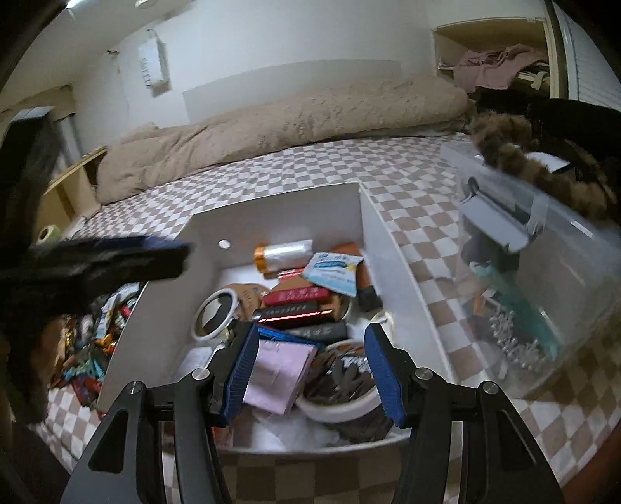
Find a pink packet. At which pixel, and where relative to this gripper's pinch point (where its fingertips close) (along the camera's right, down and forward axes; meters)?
(279,372), offset (-0.029, 0.052, 0.056)

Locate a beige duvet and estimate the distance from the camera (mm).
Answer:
(291, 120), 807 mm

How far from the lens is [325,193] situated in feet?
1.07

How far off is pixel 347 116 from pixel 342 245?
68.5 centimetres

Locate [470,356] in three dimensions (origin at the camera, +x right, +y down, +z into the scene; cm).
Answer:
(18.1, 10.4, 21.8)

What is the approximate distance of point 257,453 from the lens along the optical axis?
0.310ft

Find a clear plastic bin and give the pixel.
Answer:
(543, 271)

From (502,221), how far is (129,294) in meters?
0.51

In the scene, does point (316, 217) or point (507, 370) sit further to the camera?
point (316, 217)

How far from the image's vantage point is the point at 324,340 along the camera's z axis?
0.23 metres

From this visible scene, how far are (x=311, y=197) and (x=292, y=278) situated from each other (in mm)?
117

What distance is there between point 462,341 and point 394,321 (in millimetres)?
99

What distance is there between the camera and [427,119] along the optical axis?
2.487ft

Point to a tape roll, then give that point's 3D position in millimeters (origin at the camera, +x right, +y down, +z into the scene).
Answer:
[341,388], at (22, 94, 167)

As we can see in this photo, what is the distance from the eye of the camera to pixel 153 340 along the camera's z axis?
0.21 m

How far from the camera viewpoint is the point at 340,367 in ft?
0.62

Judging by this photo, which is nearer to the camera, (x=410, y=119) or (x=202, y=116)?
(x=410, y=119)

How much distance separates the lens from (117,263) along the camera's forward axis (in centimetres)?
8.6

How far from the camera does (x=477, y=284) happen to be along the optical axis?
23.2 centimetres

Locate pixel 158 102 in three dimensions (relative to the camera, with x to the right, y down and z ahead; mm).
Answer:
(-853, -911, 882)

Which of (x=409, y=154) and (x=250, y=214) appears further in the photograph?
(x=409, y=154)
